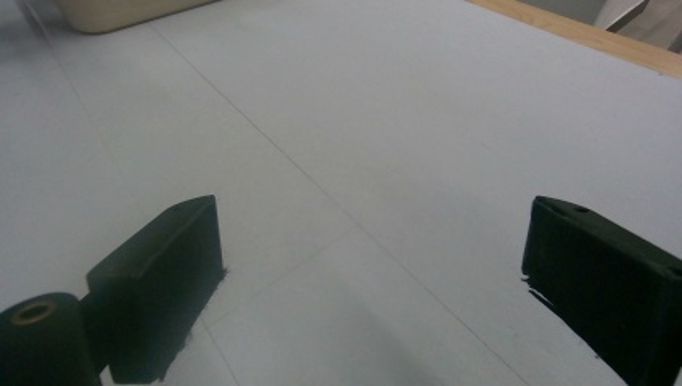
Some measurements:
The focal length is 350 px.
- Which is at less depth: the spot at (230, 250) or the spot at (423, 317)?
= spot at (423, 317)
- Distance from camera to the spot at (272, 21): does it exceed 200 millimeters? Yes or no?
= Yes
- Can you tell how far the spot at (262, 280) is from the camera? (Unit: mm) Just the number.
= 177
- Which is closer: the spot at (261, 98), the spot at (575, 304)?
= spot at (575, 304)
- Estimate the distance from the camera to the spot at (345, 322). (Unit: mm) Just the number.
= 163
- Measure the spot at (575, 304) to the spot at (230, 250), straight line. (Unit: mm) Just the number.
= 159
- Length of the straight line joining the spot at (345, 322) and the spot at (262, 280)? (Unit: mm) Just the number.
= 47
